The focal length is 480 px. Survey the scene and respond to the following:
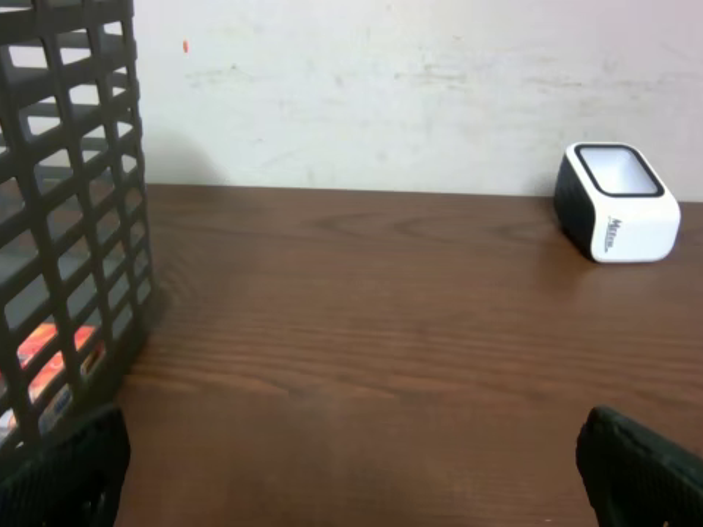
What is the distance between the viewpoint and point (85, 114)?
0.746 ft

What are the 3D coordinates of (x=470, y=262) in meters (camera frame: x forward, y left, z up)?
(0.468, -0.117, 0.000)

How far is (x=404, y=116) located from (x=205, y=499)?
0.452 m

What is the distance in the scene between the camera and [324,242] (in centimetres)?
49.5

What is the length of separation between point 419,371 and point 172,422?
16.9 cm

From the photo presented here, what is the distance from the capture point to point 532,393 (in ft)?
1.067

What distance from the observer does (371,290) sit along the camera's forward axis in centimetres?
42.3

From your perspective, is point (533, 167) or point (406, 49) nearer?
point (406, 49)

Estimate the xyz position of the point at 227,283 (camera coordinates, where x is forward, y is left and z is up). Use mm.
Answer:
(430, 112, -18)

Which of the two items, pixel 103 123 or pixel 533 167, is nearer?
pixel 103 123

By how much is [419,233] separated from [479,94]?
0.594ft

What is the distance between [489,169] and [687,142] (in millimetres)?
240

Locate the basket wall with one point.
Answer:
(10, 220)

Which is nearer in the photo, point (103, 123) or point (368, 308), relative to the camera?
point (103, 123)

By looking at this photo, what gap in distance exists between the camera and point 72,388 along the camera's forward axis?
0.257 metres

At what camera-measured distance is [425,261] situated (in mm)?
468

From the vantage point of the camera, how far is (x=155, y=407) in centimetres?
30.6

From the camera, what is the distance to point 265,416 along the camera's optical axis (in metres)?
0.303

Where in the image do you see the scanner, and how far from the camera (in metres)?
[618, 204], 0.447 metres
